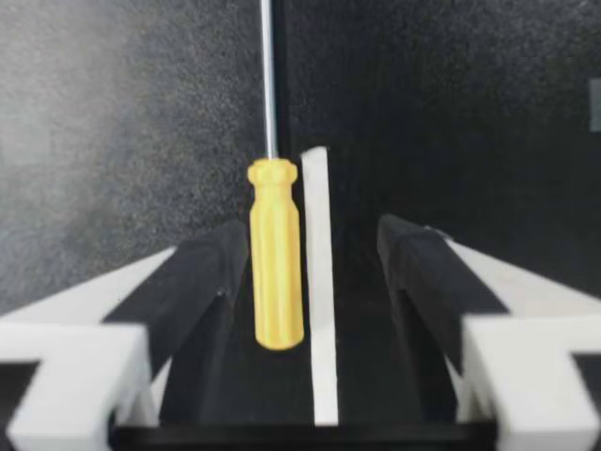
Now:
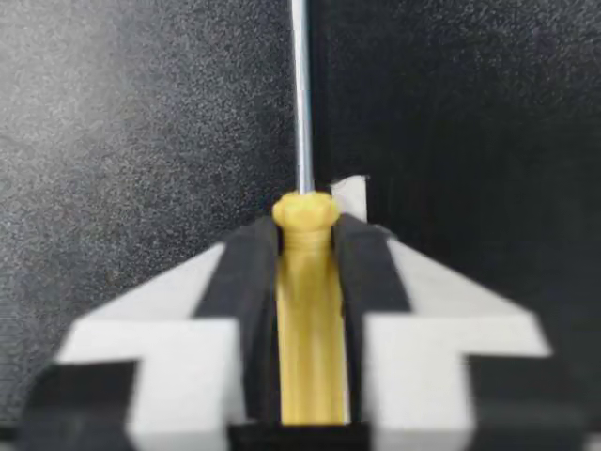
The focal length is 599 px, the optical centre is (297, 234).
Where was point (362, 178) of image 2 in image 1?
[324, 149]
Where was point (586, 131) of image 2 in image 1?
[488, 112]
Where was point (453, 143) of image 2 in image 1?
[390, 122]
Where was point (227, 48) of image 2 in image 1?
[223, 54]
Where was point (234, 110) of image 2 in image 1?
[228, 100]
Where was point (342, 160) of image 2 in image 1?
[309, 136]
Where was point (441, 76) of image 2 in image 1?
[380, 73]
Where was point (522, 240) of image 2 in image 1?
[444, 194]
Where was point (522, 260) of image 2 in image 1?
[445, 210]
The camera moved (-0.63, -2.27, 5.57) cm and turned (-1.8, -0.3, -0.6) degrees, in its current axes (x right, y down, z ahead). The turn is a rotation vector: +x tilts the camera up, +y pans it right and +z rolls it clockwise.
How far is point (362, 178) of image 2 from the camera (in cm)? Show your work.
Match in image 1: (324, 149)
Lens distortion: small
Without the rotation = (324, 149) rotated by (1.8, 0.3, 0.6) degrees = (328, 130)
Shift in y = 130 - 178 = -48 px
Pixels from centre = 130 - 234 = -104 px
Depth = (focal length * move down - pixels from centre * move ahead) / shift = (599 * (-2.27) - (-104) * 5.57) / (-48) = (-1359.73 - (-579.28)) / (-48) = -780.45 / (-48) = 16.3 cm
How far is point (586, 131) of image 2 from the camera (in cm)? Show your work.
Match in image 1: (488, 112)
Lens distortion: small
Without the rotation = (488, 112) rotated by (1.8, 0.3, 0.6) degrees = (494, 94)
Shift in x = 494 - 586 = -92 px
Pixels from centre = 494 - 297 = 197 px
Depth = (focal length * move right - pixels from centre * move ahead) / shift = (599 * (-0.63) - 197 * 5.57) / (-92) = (-377.37 - 1097.29) / (-92) = -1474.66 / (-92) = 16.0 cm
